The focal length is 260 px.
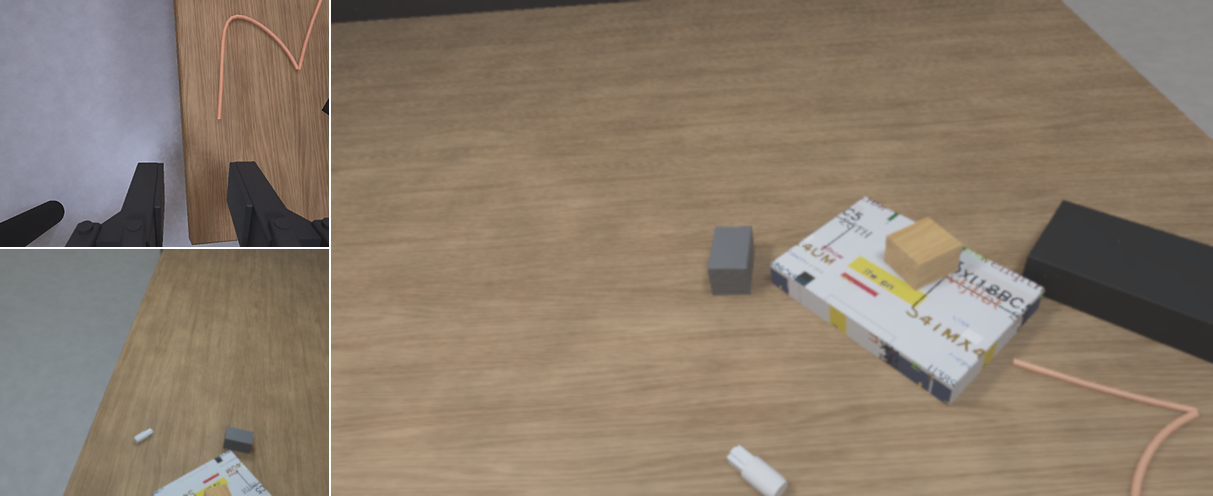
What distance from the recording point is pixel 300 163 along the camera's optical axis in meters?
0.316

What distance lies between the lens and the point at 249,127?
1.043 feet

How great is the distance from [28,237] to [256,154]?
0.679m

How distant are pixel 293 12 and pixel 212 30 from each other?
0.112 meters

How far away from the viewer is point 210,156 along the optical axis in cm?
31.2

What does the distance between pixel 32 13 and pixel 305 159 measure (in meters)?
1.159

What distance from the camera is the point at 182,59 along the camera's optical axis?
324 millimetres

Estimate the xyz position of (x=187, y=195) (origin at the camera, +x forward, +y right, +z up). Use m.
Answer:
(0.317, 0.029, -0.088)

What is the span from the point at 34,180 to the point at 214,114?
921 mm

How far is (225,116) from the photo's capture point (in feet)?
1.044

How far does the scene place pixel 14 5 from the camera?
1.095 meters

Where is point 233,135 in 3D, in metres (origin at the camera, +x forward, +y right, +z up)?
(0.316, 0.085, -0.015)

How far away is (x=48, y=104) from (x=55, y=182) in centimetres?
30.2

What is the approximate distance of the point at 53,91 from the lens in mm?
1062

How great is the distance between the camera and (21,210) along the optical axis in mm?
1004

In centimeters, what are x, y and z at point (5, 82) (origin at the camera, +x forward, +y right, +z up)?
(105.7, -61.9, 15.9)

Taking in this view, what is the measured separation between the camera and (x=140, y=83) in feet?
3.547
